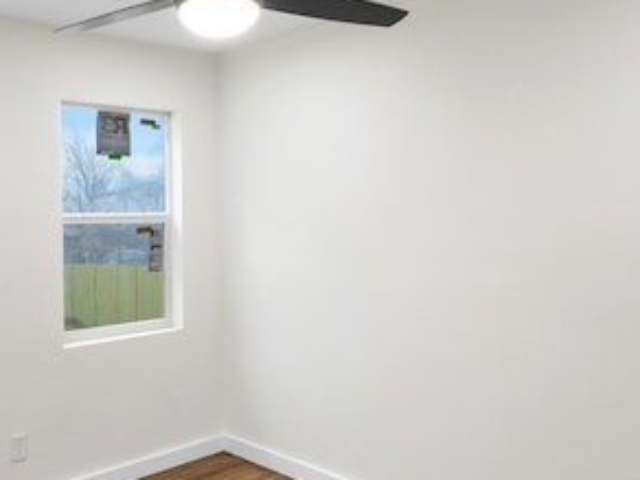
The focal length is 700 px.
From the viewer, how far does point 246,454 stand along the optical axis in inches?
162

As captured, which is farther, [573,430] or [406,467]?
[406,467]

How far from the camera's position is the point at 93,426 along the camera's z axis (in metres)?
3.52

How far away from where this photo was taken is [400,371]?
341 cm

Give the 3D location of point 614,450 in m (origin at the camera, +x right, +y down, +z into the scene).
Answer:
(1.06, 0.77, 2.80)

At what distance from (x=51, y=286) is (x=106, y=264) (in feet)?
1.53

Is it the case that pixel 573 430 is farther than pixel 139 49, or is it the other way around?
pixel 139 49

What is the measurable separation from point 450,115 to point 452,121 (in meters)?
0.03

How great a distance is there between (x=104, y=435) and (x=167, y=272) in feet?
3.24

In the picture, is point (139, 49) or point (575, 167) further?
point (139, 49)

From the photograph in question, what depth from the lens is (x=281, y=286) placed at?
389 centimetres

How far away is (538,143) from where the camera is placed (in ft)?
9.66

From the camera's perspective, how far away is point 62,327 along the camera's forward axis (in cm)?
338

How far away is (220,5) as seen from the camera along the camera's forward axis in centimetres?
180

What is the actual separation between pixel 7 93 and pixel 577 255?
2.55 m

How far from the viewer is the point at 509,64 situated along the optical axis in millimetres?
3002

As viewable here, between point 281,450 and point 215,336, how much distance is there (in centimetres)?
76

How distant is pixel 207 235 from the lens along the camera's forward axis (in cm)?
413

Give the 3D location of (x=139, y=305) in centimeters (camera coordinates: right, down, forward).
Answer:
(-105, 38, 393)

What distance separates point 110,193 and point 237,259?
0.85 metres

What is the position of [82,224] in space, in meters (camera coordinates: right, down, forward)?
(-1.27, -0.08, 3.58)
